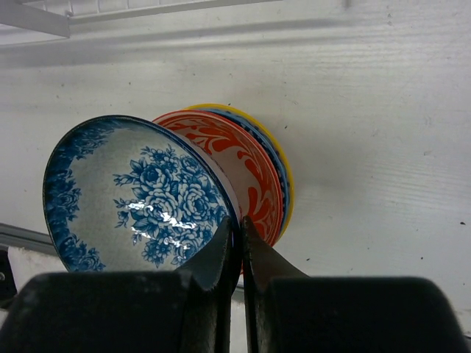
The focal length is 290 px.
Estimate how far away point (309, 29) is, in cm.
21.4
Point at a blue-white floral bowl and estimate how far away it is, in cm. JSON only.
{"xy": [136, 200], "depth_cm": 18.4}
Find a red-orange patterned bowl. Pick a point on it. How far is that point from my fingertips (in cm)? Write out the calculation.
Where the fingertips would meet: at (238, 215), depth ≈ 14.9 cm
Red-orange patterned bowl: at (243, 159), depth ≈ 19.8 cm
Ahead = object depth − fingertip depth = 19.8 − 14.9 = 4.9 cm
Right of the fingertips ≈ 0.3 cm
Down from the fingertips ≈ -3.2 cm
Distance = √(ahead² + right² + down²) = √(4.9² + 0.3² + (-3.2)²) = 5.9 cm
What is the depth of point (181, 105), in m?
0.264
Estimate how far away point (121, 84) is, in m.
0.277
